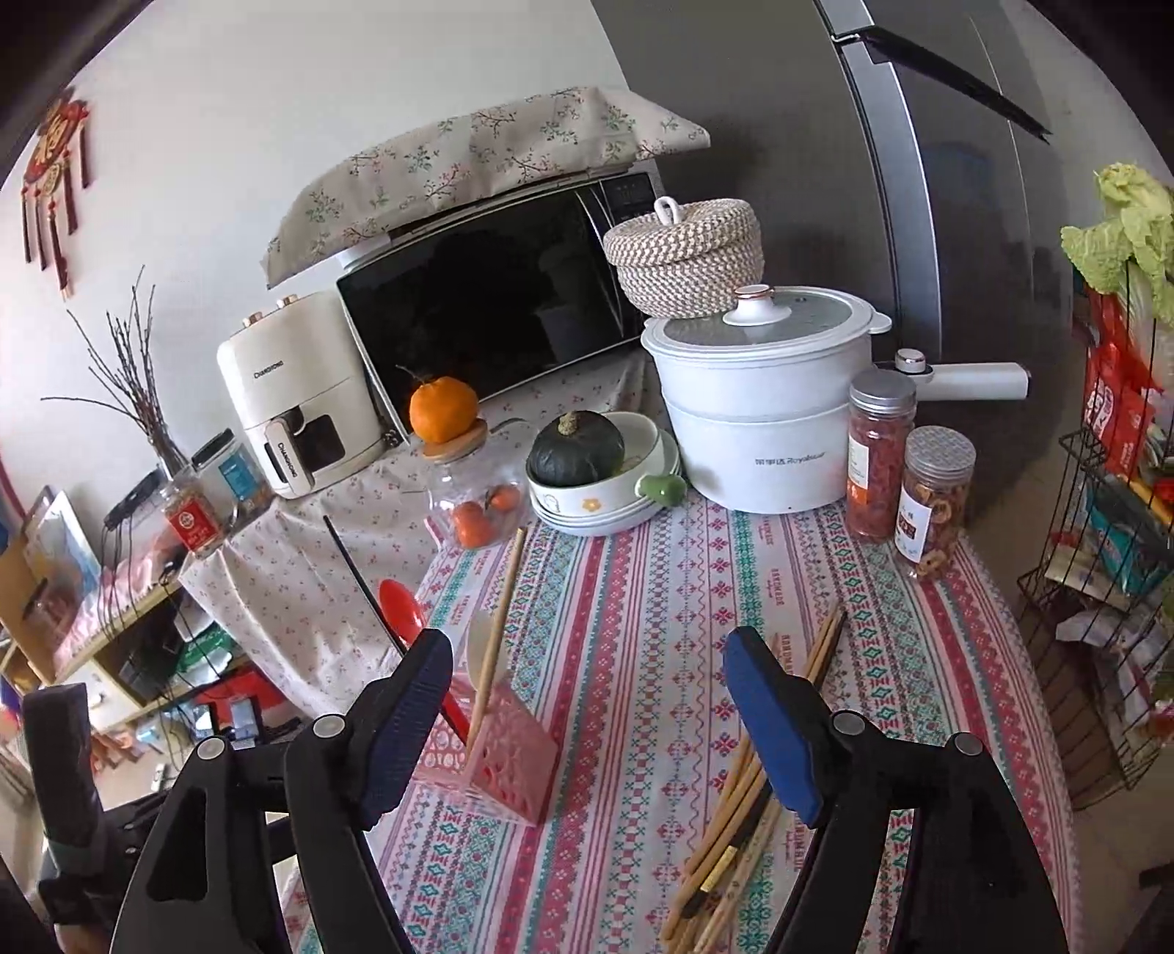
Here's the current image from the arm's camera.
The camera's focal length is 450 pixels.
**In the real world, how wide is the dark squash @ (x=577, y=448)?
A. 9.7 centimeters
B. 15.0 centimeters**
A.

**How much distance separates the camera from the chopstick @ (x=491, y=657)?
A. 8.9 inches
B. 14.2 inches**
A.

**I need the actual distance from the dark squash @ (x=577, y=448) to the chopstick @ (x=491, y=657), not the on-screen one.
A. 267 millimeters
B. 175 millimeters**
A.

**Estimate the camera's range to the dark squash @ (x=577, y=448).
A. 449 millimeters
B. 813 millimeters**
A.

